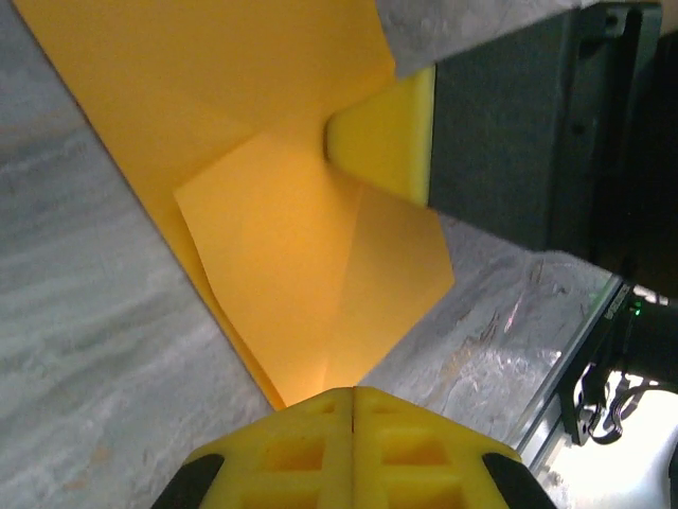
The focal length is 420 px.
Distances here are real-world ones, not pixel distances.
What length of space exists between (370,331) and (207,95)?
97 millimetres

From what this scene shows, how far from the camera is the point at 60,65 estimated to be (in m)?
0.09

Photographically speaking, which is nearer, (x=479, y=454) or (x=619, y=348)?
(x=479, y=454)

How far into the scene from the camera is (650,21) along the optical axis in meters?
0.10

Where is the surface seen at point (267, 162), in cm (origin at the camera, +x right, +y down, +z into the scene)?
(-2.2, -2.7, 12.1)

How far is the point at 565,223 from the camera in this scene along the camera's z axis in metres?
0.11

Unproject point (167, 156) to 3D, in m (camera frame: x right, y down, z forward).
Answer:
(-0.044, -0.025, 0.103)

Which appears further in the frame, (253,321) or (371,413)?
(253,321)

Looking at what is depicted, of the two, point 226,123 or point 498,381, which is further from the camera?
point 498,381

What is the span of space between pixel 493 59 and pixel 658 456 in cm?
64.6

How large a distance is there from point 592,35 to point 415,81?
0.04 m

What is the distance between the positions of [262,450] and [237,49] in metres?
0.10

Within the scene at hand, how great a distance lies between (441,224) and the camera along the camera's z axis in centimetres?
17.7

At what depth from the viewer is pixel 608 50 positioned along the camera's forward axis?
0.10 meters

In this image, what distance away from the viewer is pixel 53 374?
9.4 centimetres

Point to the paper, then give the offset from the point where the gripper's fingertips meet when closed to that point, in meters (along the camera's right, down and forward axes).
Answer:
[265,211], offset (-0.025, -0.048, 0.030)

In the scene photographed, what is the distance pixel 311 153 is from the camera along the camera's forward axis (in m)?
0.13

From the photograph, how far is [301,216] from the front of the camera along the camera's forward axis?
13.2 centimetres
